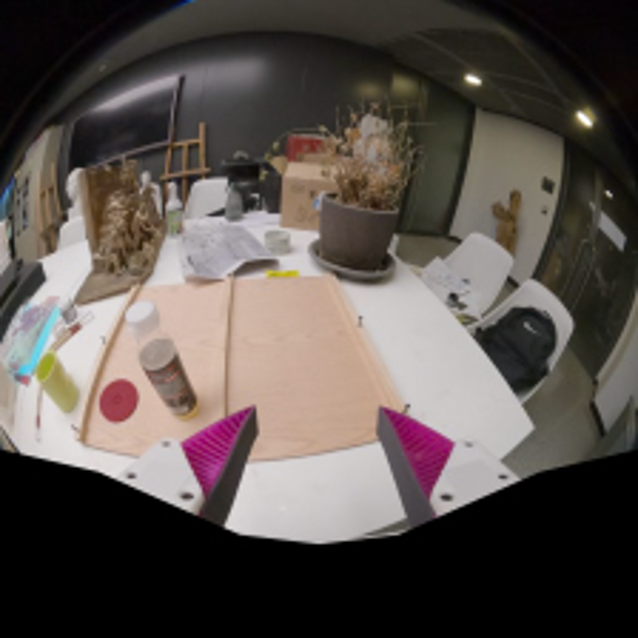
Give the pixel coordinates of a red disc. <121, 403>
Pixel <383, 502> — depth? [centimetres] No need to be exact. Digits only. 25
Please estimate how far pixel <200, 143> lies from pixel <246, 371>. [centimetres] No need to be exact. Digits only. 240
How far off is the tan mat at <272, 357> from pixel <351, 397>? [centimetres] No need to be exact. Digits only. 16
